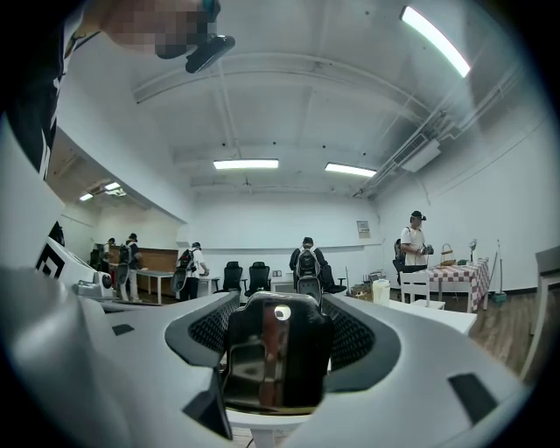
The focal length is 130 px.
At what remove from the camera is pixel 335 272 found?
3170 mm

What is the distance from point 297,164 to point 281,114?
4.070ft

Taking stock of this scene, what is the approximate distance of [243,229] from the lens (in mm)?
3190

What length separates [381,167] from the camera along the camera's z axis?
90.31 inches

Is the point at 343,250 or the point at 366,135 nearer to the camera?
the point at 366,135

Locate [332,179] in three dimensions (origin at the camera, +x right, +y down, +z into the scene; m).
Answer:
(1.420, -1.312, 3.377)

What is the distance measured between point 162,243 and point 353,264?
5258mm

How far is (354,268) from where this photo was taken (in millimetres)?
3228

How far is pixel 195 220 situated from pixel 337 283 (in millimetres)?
4031

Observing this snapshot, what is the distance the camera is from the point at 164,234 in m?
2.923

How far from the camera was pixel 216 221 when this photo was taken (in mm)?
3162

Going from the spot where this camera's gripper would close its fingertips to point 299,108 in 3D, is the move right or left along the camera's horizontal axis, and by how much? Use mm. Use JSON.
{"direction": "right", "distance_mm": 301}

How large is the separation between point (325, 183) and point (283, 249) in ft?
6.984

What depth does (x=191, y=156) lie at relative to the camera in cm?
230.9

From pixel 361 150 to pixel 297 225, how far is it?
2326mm

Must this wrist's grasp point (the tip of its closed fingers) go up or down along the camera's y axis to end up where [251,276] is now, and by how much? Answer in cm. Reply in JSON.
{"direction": "down", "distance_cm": 108.2}

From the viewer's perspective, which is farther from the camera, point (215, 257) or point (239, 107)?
point (215, 257)

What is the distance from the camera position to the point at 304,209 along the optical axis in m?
3.474

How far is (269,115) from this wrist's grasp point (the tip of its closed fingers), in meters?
2.542

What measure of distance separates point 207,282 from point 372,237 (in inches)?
177.57

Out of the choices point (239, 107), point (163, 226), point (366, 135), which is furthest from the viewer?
point (163, 226)

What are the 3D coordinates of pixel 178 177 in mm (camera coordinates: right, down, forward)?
(-2337, -1148, 2456)

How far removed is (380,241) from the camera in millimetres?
3415

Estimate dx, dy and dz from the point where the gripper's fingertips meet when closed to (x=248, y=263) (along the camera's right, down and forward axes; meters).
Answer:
(-0.796, 0.827, 2.959)

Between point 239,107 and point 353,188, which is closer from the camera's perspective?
point 239,107

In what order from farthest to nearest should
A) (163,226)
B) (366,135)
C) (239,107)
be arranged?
(163,226)
(366,135)
(239,107)

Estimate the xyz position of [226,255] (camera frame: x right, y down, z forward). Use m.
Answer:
(-1.351, 0.700, 3.051)
